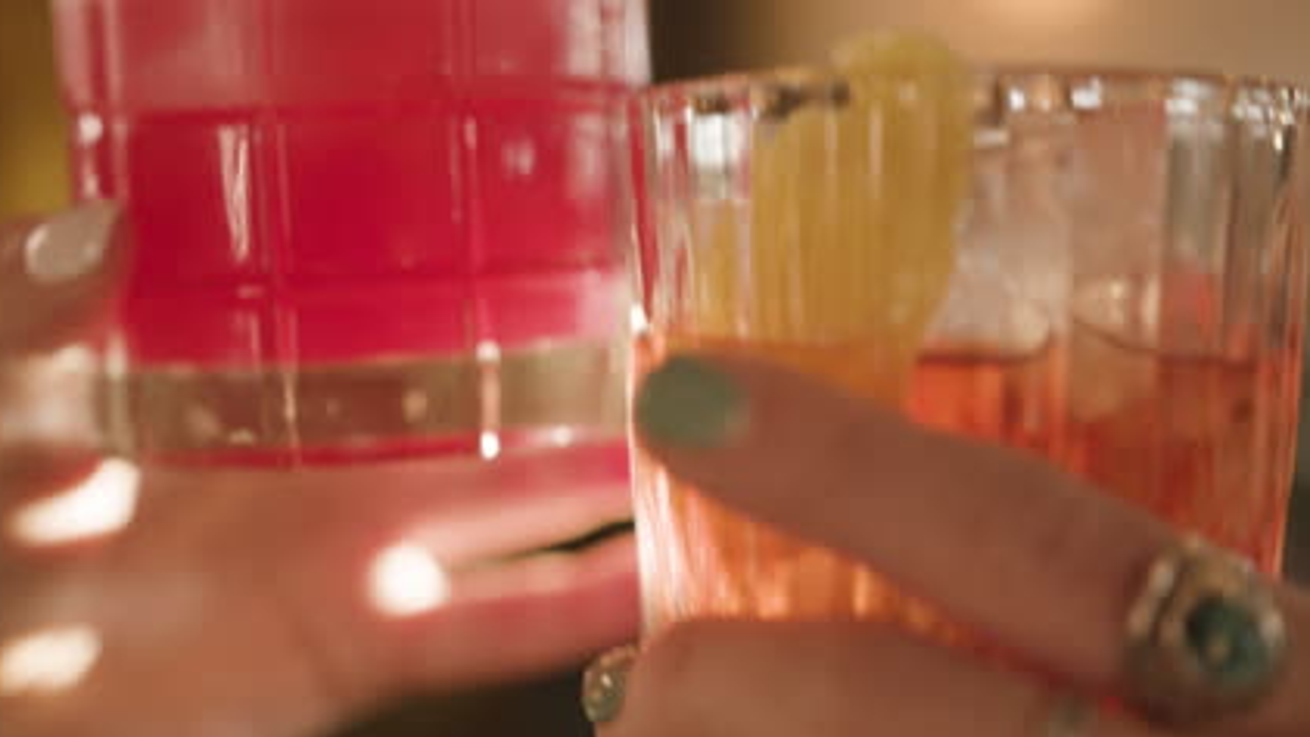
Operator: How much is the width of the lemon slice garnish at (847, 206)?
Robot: The real-world width of the lemon slice garnish at (847, 206) is close to 2.5 centimeters.
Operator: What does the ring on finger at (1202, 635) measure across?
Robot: For the ring on finger at (1202, 635), the width is 1.8 centimeters.
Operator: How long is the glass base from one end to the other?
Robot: The span of the glass base along its longest direction is 8.4 centimeters.
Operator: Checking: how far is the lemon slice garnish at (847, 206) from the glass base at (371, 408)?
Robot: distance from the lemon slice garnish at (847, 206) to the glass base at (371, 408) is roughly 11.6 centimeters
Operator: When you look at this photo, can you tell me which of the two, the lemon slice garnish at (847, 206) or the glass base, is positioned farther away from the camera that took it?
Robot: Between the glass base and the lemon slice garnish at (847, 206), the one that lies farther from the camera is the glass base.
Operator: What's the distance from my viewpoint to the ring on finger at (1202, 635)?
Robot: The depth of the ring on finger at (1202, 635) is 20.4 centimeters.
